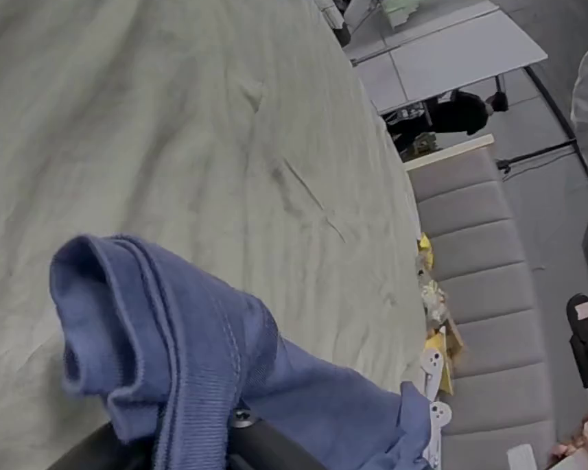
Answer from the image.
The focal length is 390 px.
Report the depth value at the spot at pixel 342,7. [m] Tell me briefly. 2.77 meters from the camera.
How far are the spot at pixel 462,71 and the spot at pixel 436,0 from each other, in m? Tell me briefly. Around 1.42 meters, point to point.
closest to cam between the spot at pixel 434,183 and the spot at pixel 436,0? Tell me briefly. The spot at pixel 434,183 is closest.
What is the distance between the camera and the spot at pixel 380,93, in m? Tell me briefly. The depth is 3.15 meters.
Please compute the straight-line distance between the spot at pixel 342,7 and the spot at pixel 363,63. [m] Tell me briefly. 0.86 meters
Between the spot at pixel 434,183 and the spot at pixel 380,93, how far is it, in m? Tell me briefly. My estimate is 2.02 meters.
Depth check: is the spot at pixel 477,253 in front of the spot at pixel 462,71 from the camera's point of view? Yes.
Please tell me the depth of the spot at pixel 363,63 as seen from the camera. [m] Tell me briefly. Close to 3.57 meters.
